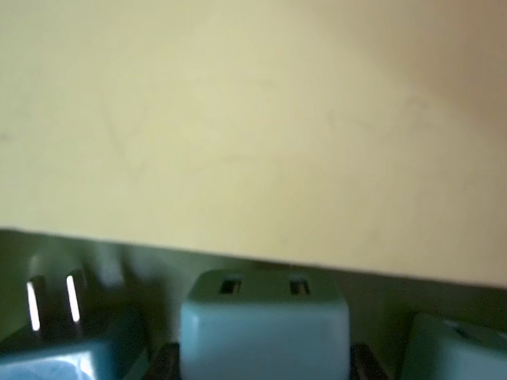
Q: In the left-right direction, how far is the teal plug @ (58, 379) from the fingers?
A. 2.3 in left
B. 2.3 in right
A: A. 2.3 in left
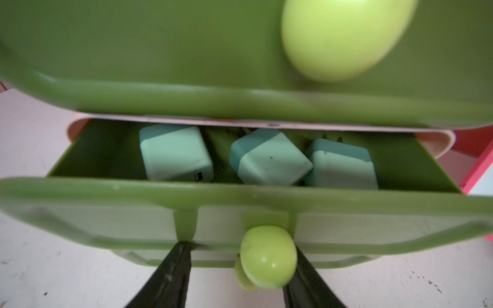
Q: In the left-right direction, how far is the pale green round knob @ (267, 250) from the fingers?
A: 0.4 in right
